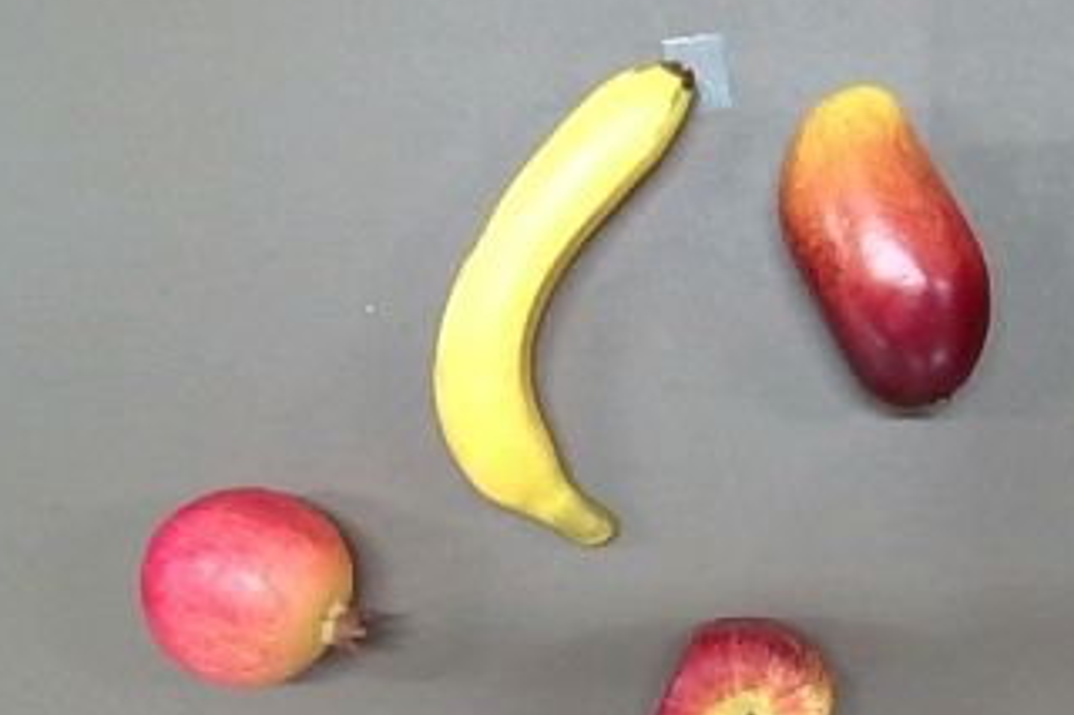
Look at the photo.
Compared with the yellow banana, the small red-yellow apple sits to the right in the photo.
The position of the small red-yellow apple @ (740, 706), relative to the red-yellow mango @ (884, 253) in the camera's left/right, up/down and forward/back directions, is 2 inches left, 7 inches down and 1 inch forward.
The vertical direction in the picture that takes the small red-yellow apple to the yellow banana is up.
